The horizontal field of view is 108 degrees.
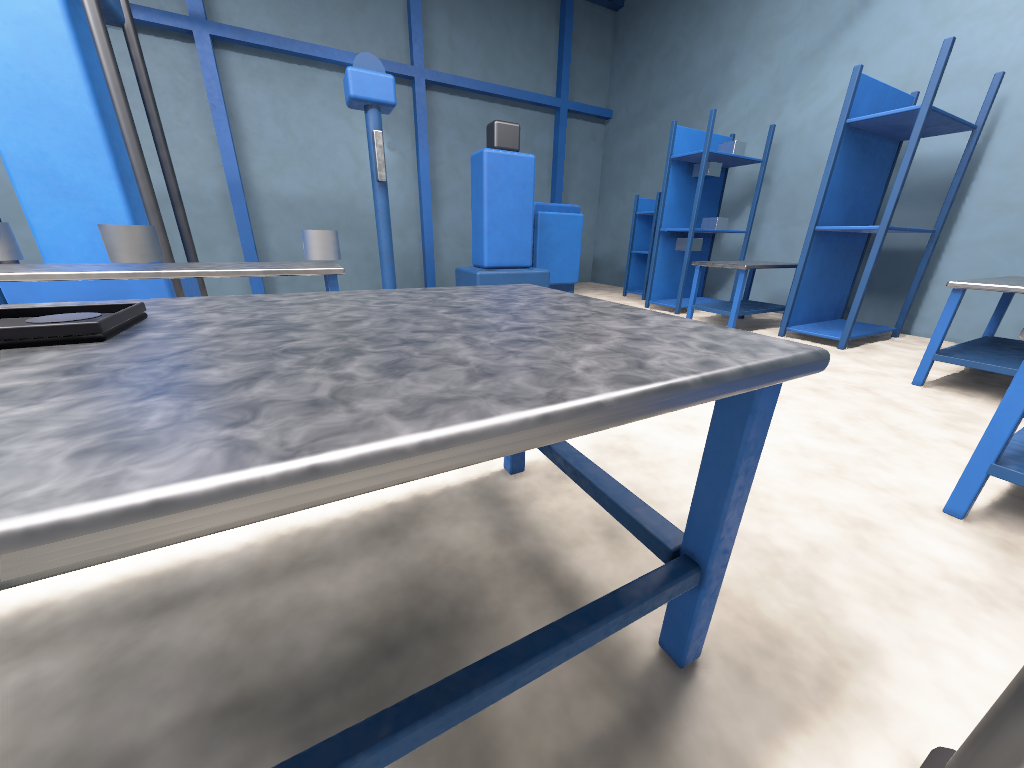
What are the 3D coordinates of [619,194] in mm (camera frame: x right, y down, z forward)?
(2429, -4281, 8463)

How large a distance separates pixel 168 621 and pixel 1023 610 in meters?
2.525

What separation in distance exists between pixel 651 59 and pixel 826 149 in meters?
4.065

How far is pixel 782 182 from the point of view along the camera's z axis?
5623mm

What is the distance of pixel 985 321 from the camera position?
13.525ft

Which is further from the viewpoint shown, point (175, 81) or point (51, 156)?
point (175, 81)

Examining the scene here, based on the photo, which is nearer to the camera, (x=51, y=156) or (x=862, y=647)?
(x=862, y=647)

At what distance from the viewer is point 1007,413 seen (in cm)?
136.4

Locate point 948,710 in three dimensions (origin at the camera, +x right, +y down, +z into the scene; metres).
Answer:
(1.037, 0.775, 0.890)

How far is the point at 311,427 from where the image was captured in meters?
0.362

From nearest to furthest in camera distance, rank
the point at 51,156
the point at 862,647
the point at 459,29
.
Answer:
the point at 862,647 → the point at 51,156 → the point at 459,29

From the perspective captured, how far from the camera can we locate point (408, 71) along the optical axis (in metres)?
6.313

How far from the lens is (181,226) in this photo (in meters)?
3.906

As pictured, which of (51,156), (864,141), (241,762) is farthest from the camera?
(864,141)

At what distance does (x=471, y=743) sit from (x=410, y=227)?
7.798m

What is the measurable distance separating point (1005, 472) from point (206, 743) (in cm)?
259.2

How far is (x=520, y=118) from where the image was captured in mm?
7616

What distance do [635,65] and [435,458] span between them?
1005.8 centimetres

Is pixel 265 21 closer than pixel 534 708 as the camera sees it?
No

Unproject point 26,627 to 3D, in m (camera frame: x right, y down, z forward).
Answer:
(-1.335, 0.670, 1.030)

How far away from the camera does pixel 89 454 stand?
0.311m

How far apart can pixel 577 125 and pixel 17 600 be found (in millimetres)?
9944

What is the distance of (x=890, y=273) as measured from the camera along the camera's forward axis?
473.4cm
